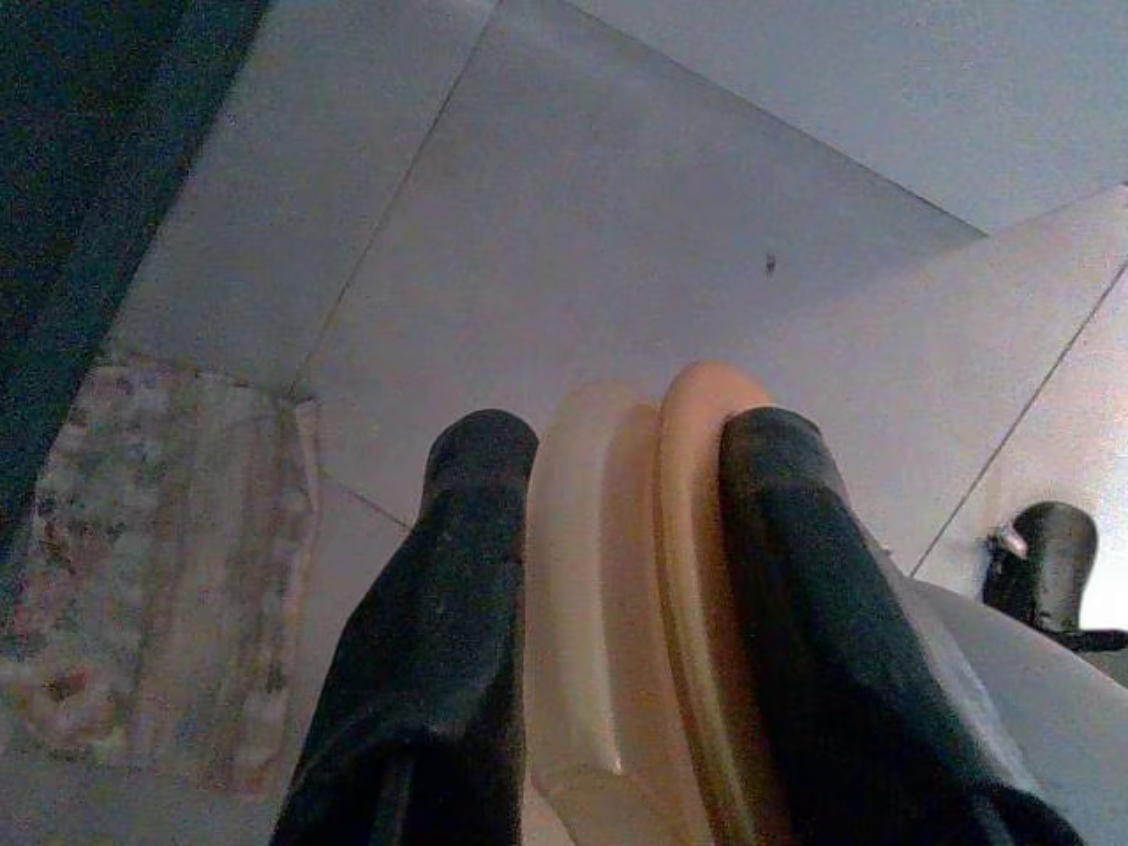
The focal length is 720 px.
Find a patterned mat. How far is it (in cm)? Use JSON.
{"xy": [148, 547], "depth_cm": 68.7}
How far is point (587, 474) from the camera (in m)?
0.084
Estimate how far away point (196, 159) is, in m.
0.681
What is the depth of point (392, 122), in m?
0.665
